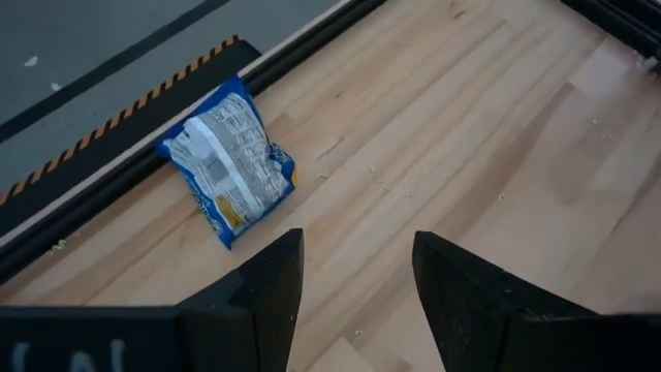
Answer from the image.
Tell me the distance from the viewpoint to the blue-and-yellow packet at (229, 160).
30.9 cm.
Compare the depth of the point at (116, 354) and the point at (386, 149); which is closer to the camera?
The point at (116, 354).
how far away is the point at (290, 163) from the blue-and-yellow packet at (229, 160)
6.3 cm.
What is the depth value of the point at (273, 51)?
39.5 cm.
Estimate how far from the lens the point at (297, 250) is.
9.2 cm.
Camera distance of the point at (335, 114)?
38.7 cm.
